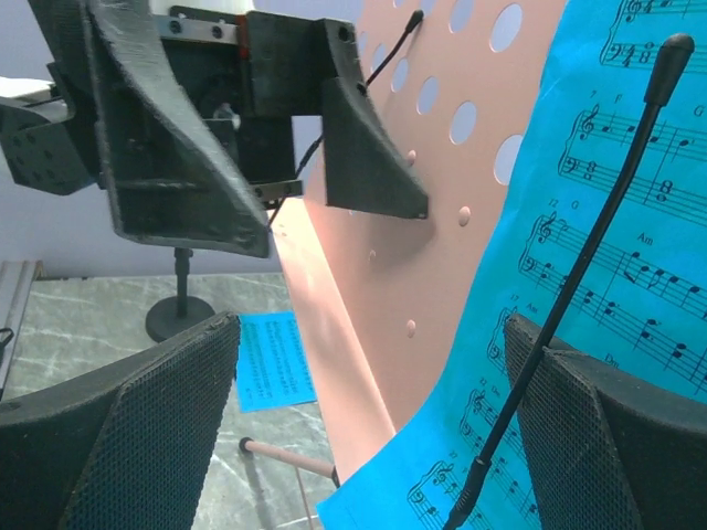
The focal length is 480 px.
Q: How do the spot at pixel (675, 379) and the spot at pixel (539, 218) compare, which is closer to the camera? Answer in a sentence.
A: The spot at pixel (675, 379) sits closer.
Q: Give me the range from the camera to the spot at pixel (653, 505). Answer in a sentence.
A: I'd say 6.2 cm.
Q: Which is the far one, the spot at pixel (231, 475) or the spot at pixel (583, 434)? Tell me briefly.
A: Farther: the spot at pixel (231, 475)
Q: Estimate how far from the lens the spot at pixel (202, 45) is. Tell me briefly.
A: About 23.6 cm from the camera.
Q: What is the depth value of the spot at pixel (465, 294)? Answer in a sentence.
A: It's roughly 21.6 cm from the lens.
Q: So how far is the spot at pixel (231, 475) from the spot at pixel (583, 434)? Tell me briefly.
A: Close to 67.2 cm.
